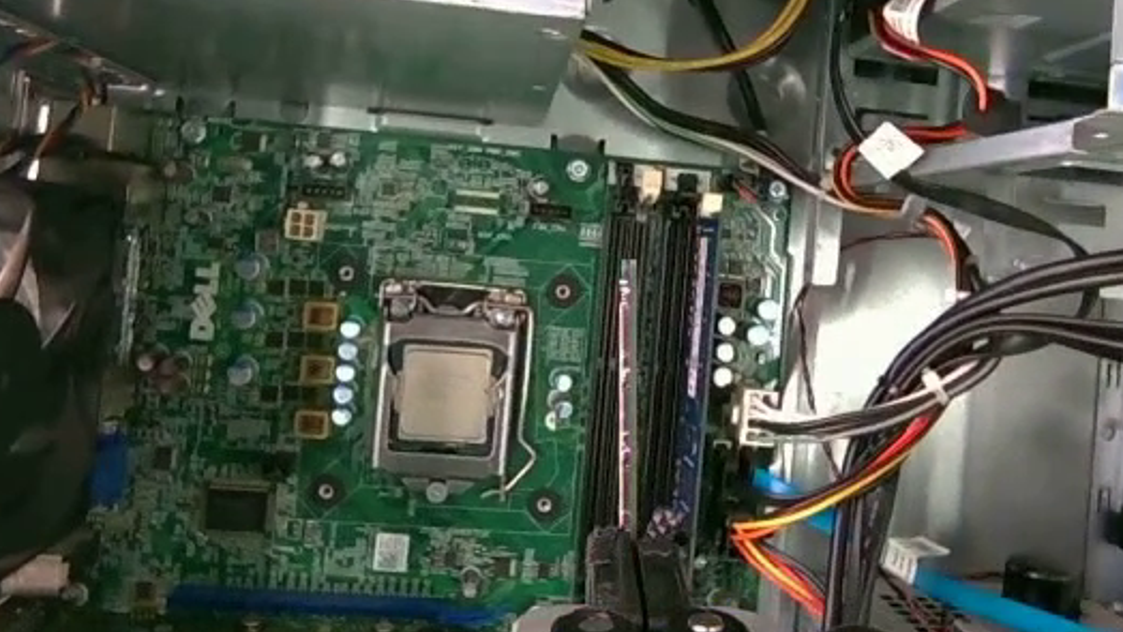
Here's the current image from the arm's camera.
the processor socket @ (453, 339) how wide
Around 1.9 inches.

From the camera, how far is the processor socket @ (453, 339)?
Around 11.5 inches.

